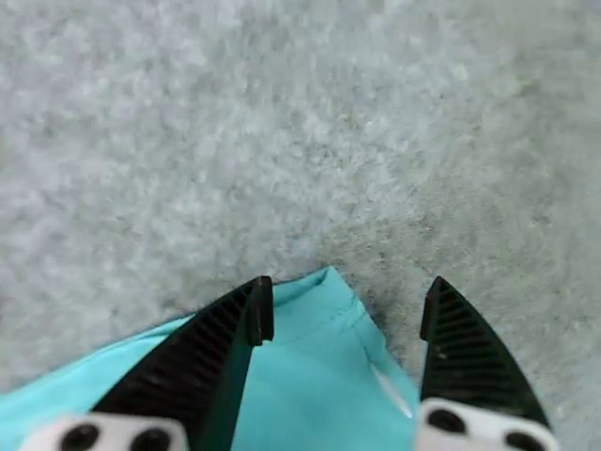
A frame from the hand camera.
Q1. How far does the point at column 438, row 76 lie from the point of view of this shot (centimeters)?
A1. 13.3

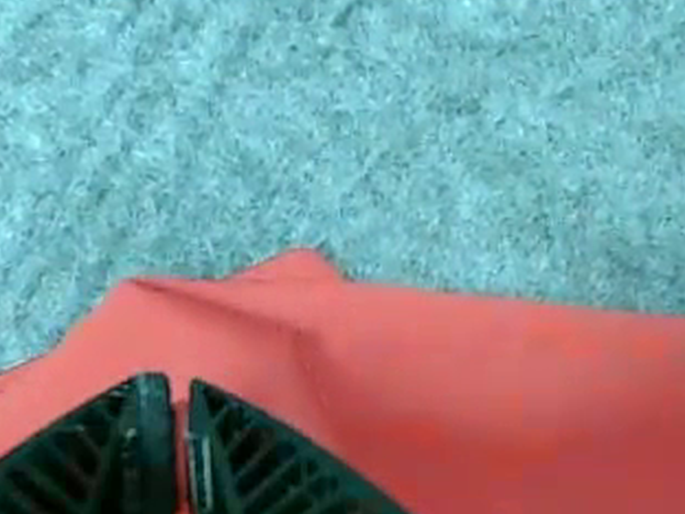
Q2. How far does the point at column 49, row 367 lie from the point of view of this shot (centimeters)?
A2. 16.9

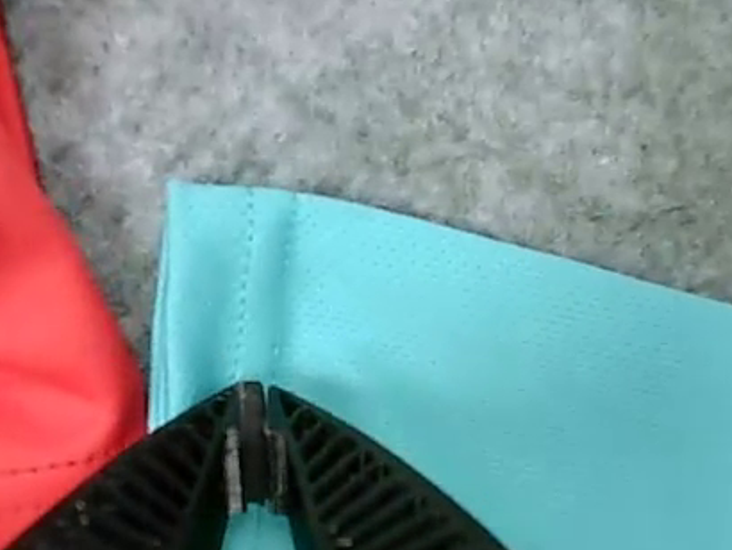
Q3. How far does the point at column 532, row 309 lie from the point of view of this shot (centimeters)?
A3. 13.1

